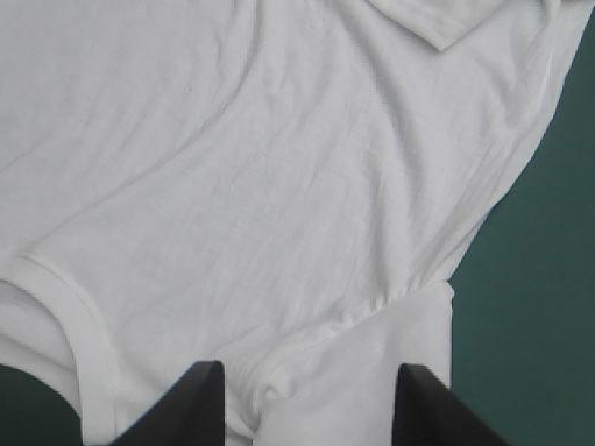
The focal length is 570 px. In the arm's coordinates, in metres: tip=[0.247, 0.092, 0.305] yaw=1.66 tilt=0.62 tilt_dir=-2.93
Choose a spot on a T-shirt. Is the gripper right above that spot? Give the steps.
T-shirt: pixel (224, 153)
Where the gripper would land: (336, 404)
Offset right in the picture ≈ -0.077 m
Offset up in the picture ≈ 0.162 m
Picture right, in the arm's axes = (cos(yaw), sin(yaw)) = (cos(1.66), sin(1.66)) = (-0.089, 0.996)
Picture up, in the arm's axes = (-sin(yaw), cos(yaw)) = (-0.996, -0.089)
Move = offset right · picture right + offset up · picture up = -0.077 · (-0.089, 0.996) + 0.162 · (-0.996, -0.089) = (-0.154, -0.091) m
Goal = tip + move = (0.247, 0.092) + (-0.154, -0.091) = (0.093, 0.001) m
Length of the move = √((-0.154)² + (-0.091)²) = 0.179 m
Lined up (within 0.02 m)? 0.179 ≥ 0.02, so no
